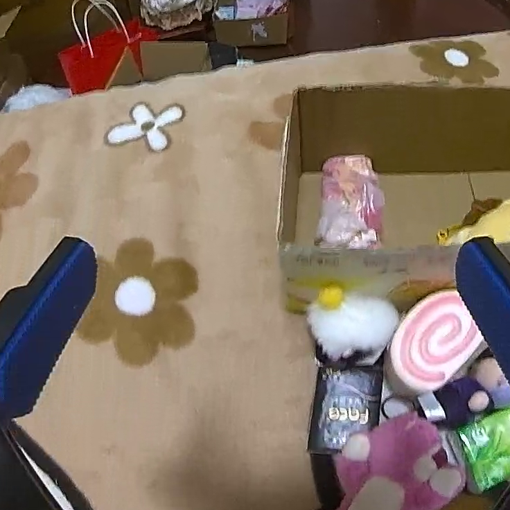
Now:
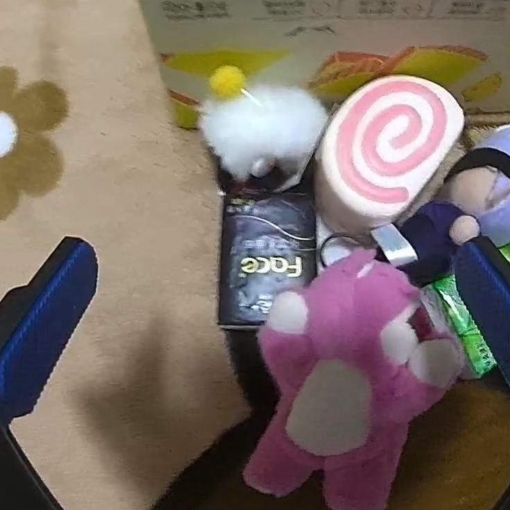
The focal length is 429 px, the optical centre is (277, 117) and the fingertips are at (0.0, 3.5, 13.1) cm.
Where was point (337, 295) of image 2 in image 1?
[390, 437]
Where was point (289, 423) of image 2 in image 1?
out of view
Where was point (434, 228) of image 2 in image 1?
[460, 398]
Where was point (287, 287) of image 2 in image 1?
[358, 431]
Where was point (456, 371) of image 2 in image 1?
[460, 488]
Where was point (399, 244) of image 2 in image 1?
[435, 406]
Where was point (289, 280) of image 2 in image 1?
[359, 425]
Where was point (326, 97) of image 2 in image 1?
[398, 300]
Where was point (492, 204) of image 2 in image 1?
[500, 383]
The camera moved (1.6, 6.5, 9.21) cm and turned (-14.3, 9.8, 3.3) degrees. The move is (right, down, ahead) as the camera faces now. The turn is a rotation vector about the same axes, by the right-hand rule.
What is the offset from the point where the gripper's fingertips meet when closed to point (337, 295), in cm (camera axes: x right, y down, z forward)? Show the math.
In image 1: (390, 437)
Lens distortion: too large to triangulate
Depth ≈ 14.8 cm
Right of the camera ≈ 2.2 cm
Down from the camera ≈ 6.6 cm
From the fingertips = (right, down, depth) − fingertips = (2.2, 6.6, 14.8) − (0.0, 3.5, 13.1) = (2.2, 3.1, 1.7) cm
If I closed now, would that point be between the fingertips? no
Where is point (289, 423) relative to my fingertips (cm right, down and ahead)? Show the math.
In image 1: out of view, so can't triangulate
Depth ≈ 13.8 cm
Right of the camera ≈ 0.5 cm
Down from the camera ≈ 12.1 cm
From the fingertips = (right, down, depth) − fingertips = (0.5, 12.1, 13.8) − (0.0, 3.5, 13.1) = (0.5, 8.6, 0.7) cm
If I closed now, would that point be between the fingertips? no
